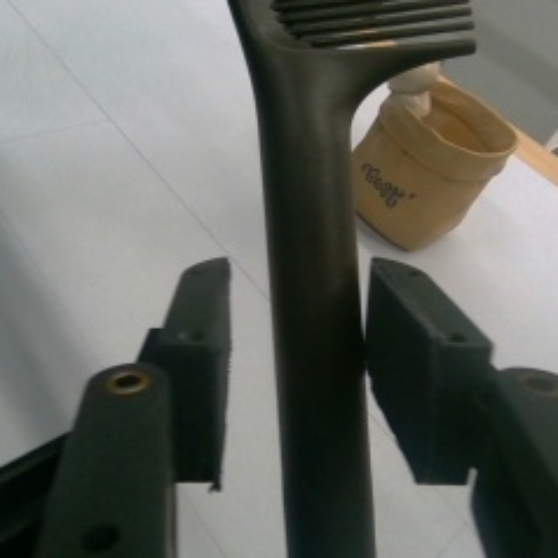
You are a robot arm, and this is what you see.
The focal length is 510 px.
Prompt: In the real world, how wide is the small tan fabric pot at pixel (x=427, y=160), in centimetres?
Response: 9.9 centimetres

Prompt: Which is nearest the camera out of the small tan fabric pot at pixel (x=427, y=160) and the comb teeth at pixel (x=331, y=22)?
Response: The comb teeth

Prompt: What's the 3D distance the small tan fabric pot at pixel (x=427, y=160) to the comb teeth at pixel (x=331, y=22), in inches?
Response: 7.7 inches

